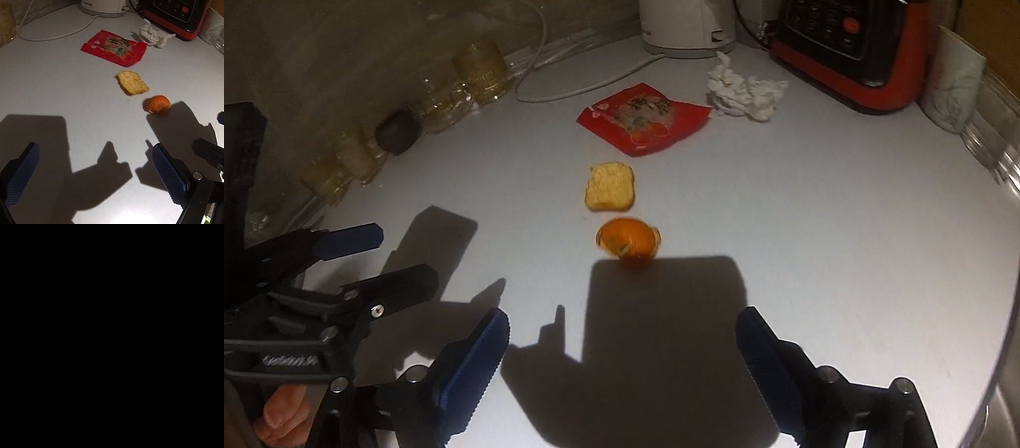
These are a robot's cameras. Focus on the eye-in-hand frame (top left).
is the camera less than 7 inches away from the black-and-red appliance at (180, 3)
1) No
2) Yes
1) No
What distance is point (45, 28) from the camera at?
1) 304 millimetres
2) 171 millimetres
1) 304 millimetres
